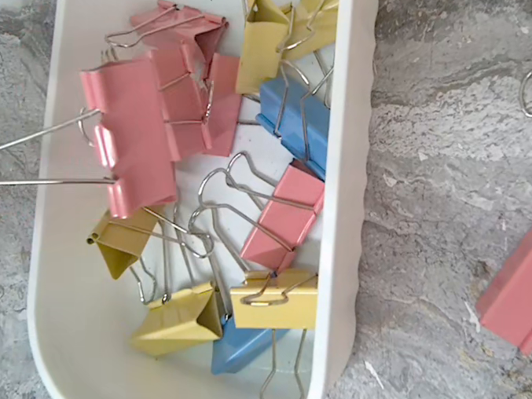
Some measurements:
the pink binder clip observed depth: 18.8 cm
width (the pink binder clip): 2.5 cm
